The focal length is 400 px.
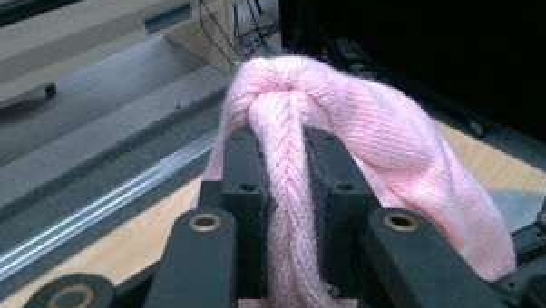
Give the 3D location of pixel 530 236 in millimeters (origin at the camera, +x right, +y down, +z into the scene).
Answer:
(139, 45, 227)

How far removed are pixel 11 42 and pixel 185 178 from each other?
707 mm

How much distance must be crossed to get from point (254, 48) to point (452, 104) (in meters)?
0.993

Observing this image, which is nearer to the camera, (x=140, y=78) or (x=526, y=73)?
(x=526, y=73)

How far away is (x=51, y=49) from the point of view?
1230 millimetres

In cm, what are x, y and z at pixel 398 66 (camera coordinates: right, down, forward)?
(49.6, -35.4, 160.5)

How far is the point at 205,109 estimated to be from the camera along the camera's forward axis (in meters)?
1.667

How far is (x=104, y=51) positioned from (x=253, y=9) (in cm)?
116.7

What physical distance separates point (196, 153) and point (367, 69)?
845mm

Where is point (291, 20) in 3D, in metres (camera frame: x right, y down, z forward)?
(0.071, -0.546, 1.598)

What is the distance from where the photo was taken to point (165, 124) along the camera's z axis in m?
1.602

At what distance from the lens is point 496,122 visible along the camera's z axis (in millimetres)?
1435

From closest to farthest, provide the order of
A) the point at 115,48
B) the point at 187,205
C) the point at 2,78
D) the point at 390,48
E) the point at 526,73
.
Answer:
the point at 187,205
the point at 2,78
the point at 526,73
the point at 115,48
the point at 390,48

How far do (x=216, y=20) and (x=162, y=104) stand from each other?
43.6cm

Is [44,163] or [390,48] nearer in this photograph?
[44,163]

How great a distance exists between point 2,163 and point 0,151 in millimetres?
86

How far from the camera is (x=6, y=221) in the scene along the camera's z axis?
1248mm

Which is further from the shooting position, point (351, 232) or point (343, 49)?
point (343, 49)

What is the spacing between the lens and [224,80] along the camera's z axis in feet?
5.975

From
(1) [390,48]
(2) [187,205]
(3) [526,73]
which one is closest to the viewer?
(2) [187,205]

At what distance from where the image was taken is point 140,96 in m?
1.730

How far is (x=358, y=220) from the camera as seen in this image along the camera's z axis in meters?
0.082

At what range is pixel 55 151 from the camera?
4.873 feet
